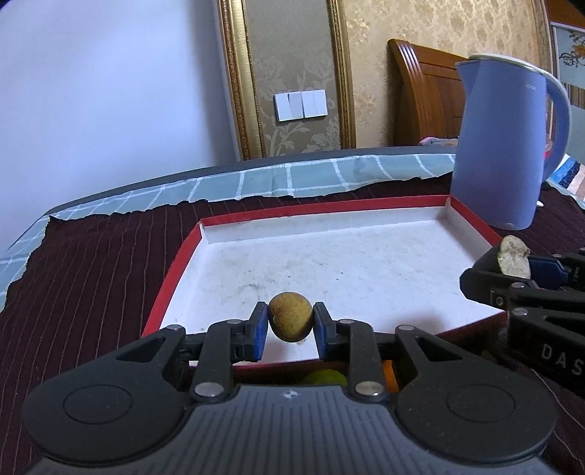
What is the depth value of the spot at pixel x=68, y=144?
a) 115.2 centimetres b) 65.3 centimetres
b)
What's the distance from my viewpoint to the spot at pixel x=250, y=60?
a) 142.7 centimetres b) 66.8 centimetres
b)
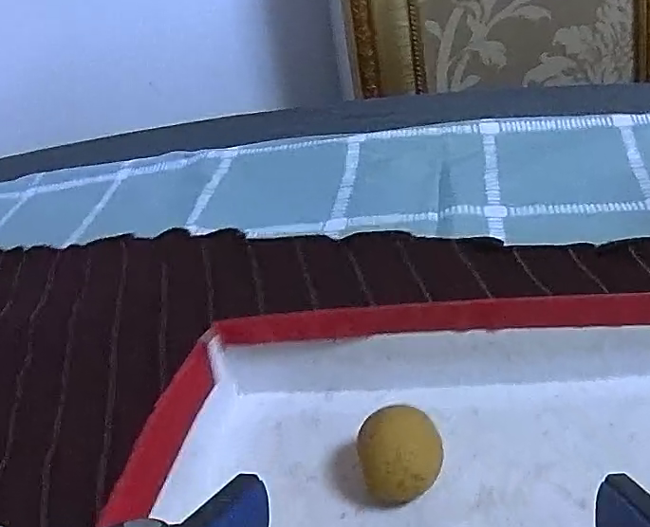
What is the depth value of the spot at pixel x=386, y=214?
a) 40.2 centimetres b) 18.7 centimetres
a)
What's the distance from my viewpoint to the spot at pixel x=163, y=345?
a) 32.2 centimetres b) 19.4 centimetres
a)
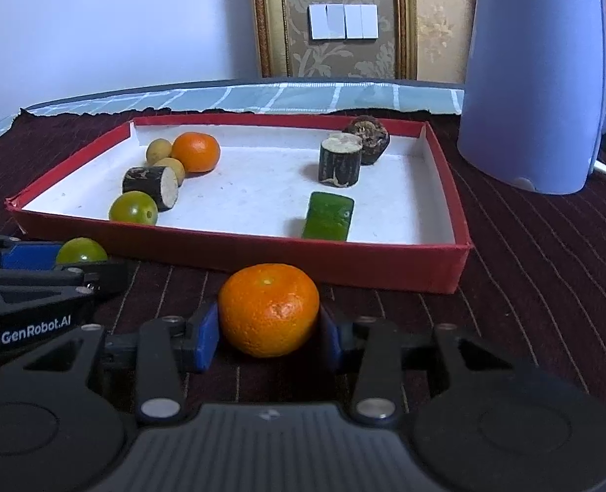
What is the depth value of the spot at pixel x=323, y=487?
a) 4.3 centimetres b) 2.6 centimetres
a)
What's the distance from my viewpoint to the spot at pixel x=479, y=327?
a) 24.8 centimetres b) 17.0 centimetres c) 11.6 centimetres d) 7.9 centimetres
b)
